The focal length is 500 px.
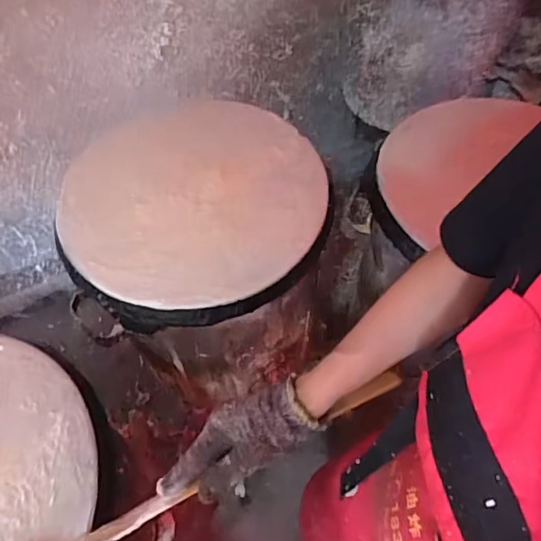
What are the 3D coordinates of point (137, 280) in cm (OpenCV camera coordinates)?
(-16.6, 1.3, 62.2)

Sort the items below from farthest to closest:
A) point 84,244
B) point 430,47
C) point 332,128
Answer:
point 332,128 → point 430,47 → point 84,244

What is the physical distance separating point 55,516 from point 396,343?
14.21 inches

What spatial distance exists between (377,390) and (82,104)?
95.4cm

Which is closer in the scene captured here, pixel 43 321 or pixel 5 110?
pixel 5 110

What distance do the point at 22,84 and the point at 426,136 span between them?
2.685 feet

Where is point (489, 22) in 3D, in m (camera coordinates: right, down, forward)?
(0.436, -0.493, 0.988)

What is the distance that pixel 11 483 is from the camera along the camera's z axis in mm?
488

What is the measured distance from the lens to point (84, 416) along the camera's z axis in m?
0.528

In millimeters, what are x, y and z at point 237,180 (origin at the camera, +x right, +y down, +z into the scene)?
(-46, -126, 694)

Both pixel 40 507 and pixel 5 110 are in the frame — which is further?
pixel 5 110

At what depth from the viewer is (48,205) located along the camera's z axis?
1.294 m

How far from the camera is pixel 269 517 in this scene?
118.2cm

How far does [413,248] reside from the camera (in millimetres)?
658

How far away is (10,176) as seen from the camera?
1.191 metres

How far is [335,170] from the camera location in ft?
5.590

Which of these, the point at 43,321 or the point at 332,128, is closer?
the point at 43,321

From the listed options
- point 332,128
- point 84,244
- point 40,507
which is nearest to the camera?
point 40,507

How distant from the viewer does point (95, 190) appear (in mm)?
704

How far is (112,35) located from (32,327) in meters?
0.855

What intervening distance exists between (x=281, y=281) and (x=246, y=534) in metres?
0.813

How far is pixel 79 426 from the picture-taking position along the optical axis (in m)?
0.520

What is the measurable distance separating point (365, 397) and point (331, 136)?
128.4 cm
